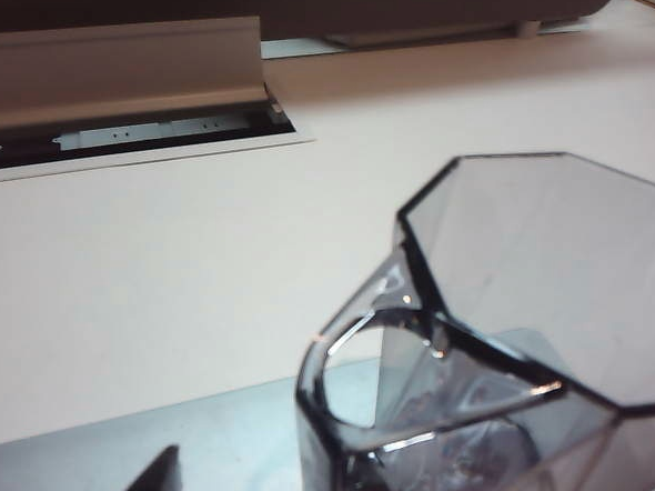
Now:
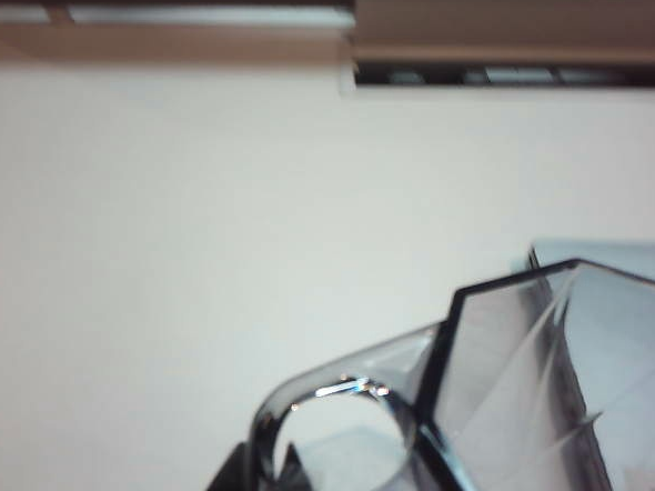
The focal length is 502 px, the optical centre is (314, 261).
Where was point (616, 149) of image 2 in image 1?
[77, 244]
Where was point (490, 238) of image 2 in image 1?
out of view
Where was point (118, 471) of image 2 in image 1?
out of view
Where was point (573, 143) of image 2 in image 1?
[19, 246]
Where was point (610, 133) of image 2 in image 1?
[85, 220]
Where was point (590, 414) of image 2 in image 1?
out of view
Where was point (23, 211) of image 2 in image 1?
out of view
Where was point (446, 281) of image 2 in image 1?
out of view
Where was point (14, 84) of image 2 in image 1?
out of view
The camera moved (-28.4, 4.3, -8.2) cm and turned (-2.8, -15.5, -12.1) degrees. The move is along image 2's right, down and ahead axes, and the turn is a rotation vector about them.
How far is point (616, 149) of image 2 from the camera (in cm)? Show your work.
In image 1: (77, 244)
Lens distortion: small
Without the rotation = (77, 244) rotated by (2.8, 15.5, 12.1) degrees = (236, 190)
Disparity in x = 236 - 616 = -380 px
Pixels from centre = 236 - 314 = -78 px
Depth = (focal length × move right - pixels from centre × move ahead) / disparity = (502 × (-28.4) - (-78) × (-8.2)) / (-380) = (-14256.8 - 639.6) / (-380) = -14896.4 / (-380) = 39.2 cm
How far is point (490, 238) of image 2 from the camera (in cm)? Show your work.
In image 1: out of view, so can't triangulate
Estimated depth ≈ 32.2 cm
